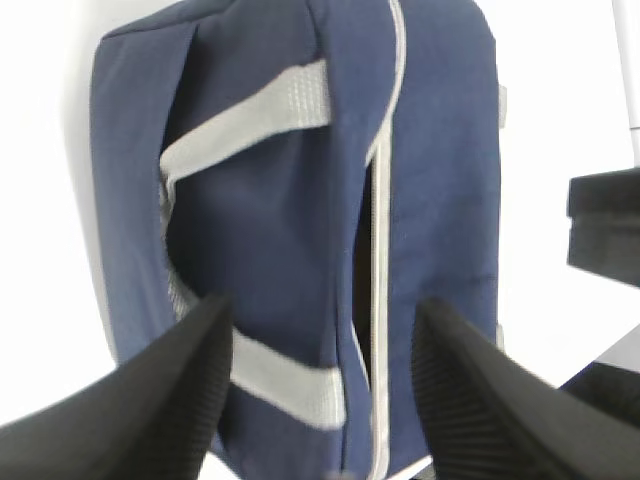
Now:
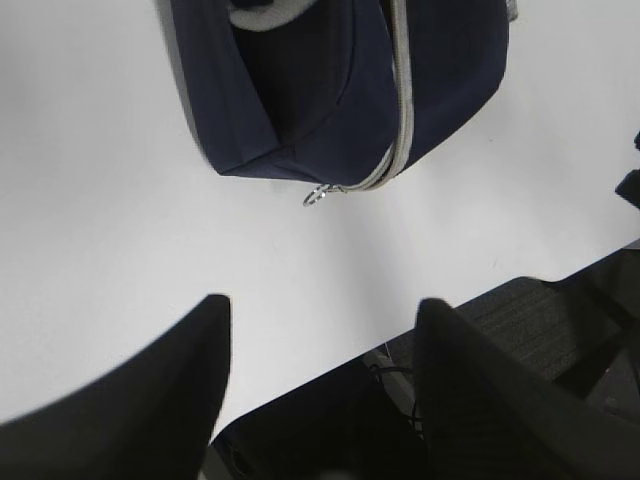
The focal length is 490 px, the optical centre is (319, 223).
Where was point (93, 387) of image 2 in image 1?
on the gripper
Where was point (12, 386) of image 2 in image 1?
out of view
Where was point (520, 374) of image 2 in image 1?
on the gripper
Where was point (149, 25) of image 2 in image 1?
[75, 215]
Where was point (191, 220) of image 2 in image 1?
hidden
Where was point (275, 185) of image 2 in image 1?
hidden
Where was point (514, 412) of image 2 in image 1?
on the gripper
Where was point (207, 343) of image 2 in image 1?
on the gripper
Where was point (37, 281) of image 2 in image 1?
out of view
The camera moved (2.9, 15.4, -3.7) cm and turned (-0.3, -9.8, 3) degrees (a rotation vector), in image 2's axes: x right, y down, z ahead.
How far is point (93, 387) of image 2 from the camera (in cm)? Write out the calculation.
Match in image 1: it moves with the camera, so can't triangulate
Depth ≈ 7.5 cm
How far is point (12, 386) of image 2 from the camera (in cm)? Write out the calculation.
Match in image 1: out of view, so can't triangulate
Depth ≈ 34.1 cm
